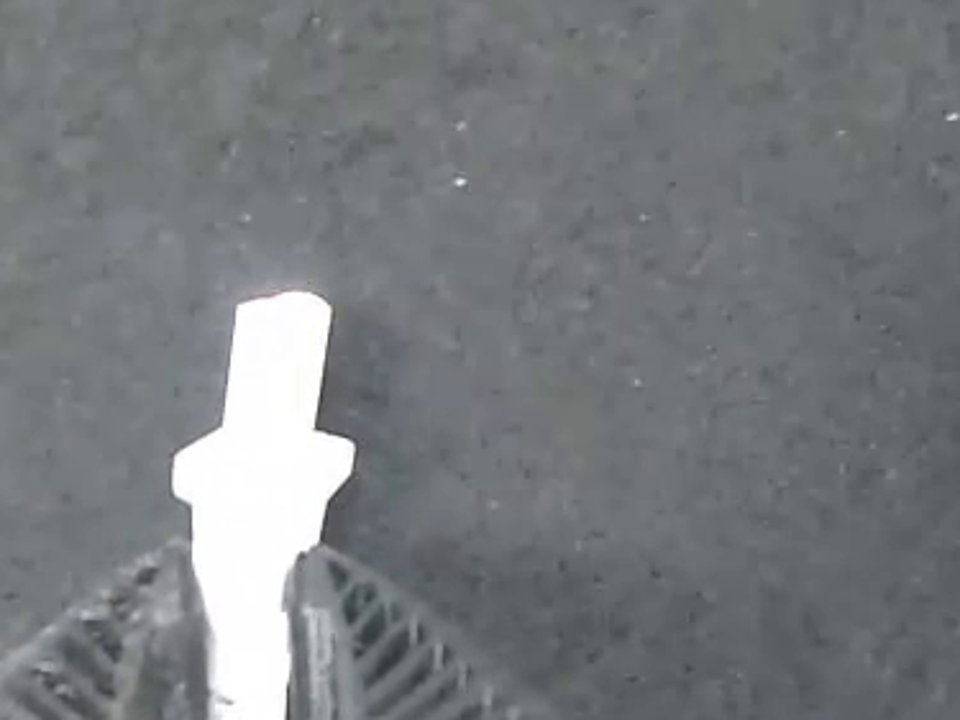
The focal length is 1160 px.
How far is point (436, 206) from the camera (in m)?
0.13
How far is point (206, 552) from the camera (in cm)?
11.9
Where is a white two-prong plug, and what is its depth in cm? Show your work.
Location: (267, 436)
Edge pixels: (210, 689), (304, 292)
Apparent size = sqrt((304 - 210)**2 + (689 - 292)**2) = 408 px
Physical size ~ 4.3 cm
Distance from the camera = focal length * physical size / apparent size = 1160 * 4.3 / 408 = 12.2 cm
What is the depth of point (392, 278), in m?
0.13
